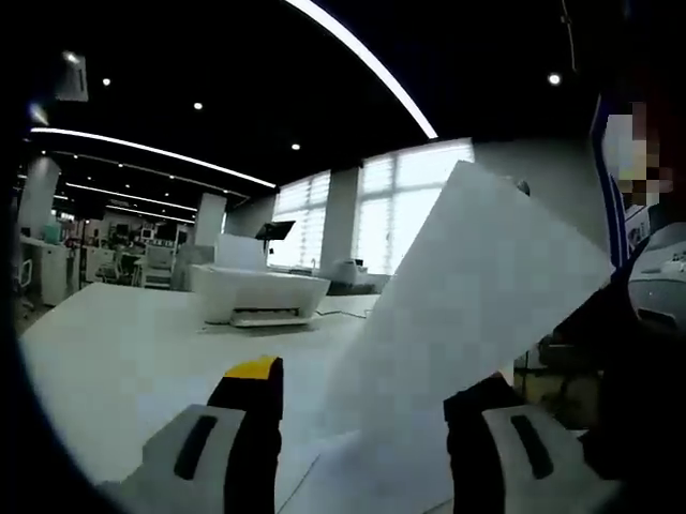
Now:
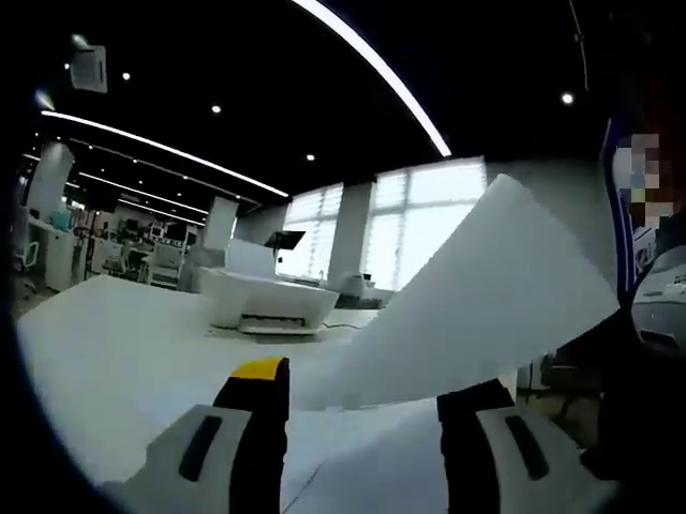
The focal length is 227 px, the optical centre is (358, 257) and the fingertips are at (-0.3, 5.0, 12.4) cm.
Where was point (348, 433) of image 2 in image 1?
[345, 429]
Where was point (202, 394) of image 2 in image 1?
[198, 392]
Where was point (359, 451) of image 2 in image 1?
[355, 447]
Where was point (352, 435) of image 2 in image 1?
[348, 431]
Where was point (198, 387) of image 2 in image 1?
[195, 384]
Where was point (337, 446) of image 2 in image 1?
[332, 442]
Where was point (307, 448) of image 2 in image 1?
[301, 446]
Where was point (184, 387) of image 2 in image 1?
[180, 385]
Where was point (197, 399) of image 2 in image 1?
[192, 399]
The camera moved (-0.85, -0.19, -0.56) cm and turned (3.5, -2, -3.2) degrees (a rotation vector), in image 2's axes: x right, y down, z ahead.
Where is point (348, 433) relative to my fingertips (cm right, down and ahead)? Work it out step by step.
Match in image 1: (345, 429)
Lens distortion: too large to triangulate
Depth by eye ~ 20.6 cm
Right of the camera ~ -1.1 cm
Down from the camera ~ 20.7 cm
From the fingertips = (right, down, depth) - fingertips = (-1.1, 20.7, 20.6) - (-0.3, 5.0, 12.4) = (-0.8, 15.7, 8.2) cm
If I closed now, would that point be between the fingertips? no
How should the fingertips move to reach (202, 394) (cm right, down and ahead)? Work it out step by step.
Match in image 1: (198, 392)
Lens distortion: too large to triangulate
Depth by eye ~ 19.6 cm
Right of the camera ~ -20.0 cm
Down from the camera ~ 17.6 cm
From the fingertips = (right, down, depth) - fingertips = (-20.0, 17.6, 19.6) - (-0.3, 5.0, 12.4) = (-19.7, 12.6, 7.2) cm
If I closed now, would that point be between the fingertips? no
